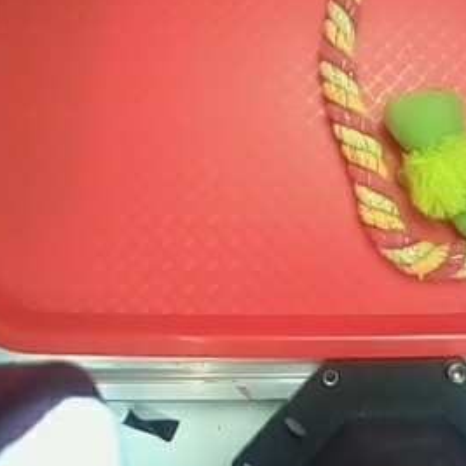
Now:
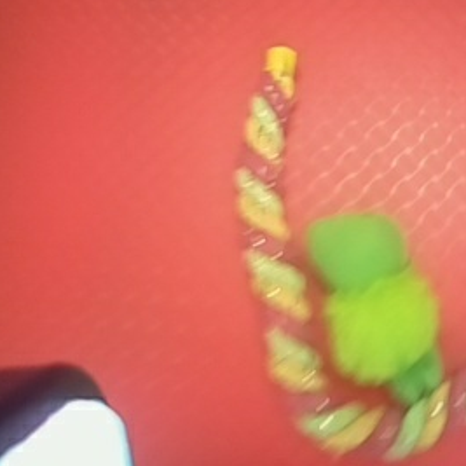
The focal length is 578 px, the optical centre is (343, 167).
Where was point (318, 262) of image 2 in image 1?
[393, 131]
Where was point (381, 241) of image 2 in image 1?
[446, 111]
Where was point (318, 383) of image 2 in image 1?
[401, 222]
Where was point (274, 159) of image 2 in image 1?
[351, 54]
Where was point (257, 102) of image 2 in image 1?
[333, 7]
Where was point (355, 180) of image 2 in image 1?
[414, 70]
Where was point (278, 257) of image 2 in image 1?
[361, 130]
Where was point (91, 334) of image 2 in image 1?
[206, 204]
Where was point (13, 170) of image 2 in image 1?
[122, 73]
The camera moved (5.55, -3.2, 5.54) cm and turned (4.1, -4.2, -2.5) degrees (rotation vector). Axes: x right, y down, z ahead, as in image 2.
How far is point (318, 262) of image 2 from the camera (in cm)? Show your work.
In image 1: (393, 131)
Lens distortion: small
With the camera's turn undone = (393, 131) rotated by (-4.1, 4.2, 2.5) degrees = (437, 175)
Disparity in x = 437 - 318 = 119 px
Pixels from centre = 437 - 343 = 94 px
Depth = (focal length * move right - pixels from centre * move ahead) / disparity = (578 * 5.55 - 94 * 5.54) / 119 = (3207.9 - 520.76) / 119 = 2687.14 / 119 = 22.6 cm
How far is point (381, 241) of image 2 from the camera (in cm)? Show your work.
In image 1: (446, 111)
Lens distortion: small
With the camera's turn undone = (446, 111) rotated by (-4.1, 4.2, 2.5) degrees = (491, 157)
Disparity in x = 491 - 381 = 110 px
Pixels from centre = 491 - 343 = 148 px
Depth = (focal length * move right - pixels from centre * move ahead) / disparity = (578 * 5.55 - 148 * 5.54) / 110 = (3207.9 - 819.92) / 110 = 2387.98 / 110 = 21.7 cm
